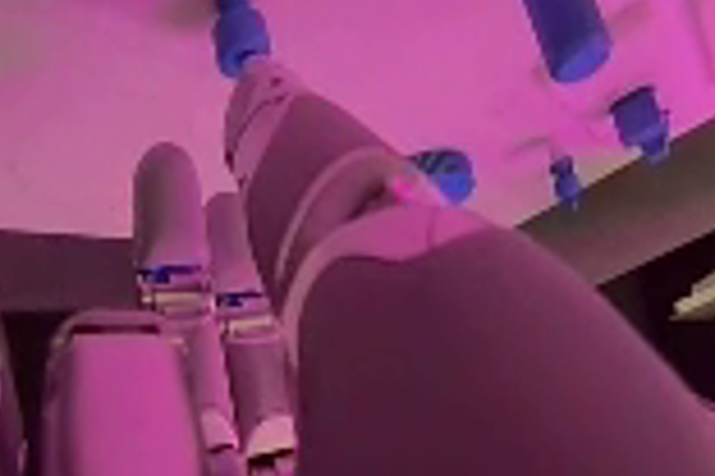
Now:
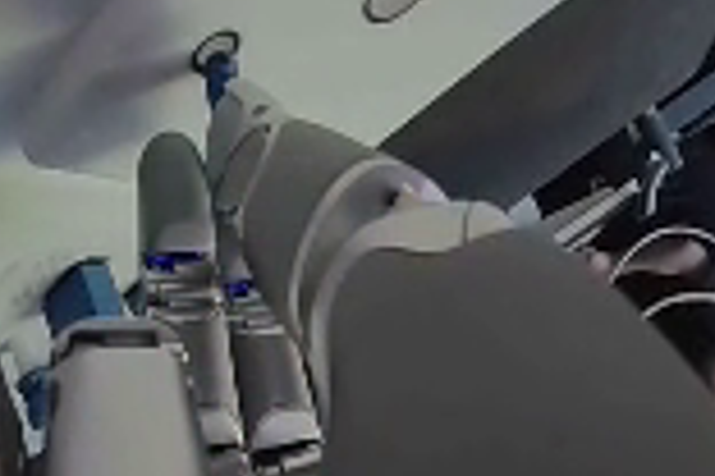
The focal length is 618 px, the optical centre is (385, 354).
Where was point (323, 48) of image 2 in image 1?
out of view
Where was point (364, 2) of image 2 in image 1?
out of view
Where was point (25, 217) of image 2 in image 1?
[656, 42]
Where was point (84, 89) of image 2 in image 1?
out of view
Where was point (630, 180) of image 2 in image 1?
out of view
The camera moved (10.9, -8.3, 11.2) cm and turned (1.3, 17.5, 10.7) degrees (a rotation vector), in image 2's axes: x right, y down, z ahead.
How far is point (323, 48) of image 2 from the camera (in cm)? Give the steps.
In image 1: out of view, so can't triangulate
Depth by eye ≈ 15.5 cm
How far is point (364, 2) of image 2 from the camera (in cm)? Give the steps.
In image 1: out of view, so can't triangulate
Depth by eye ≈ 14.6 cm
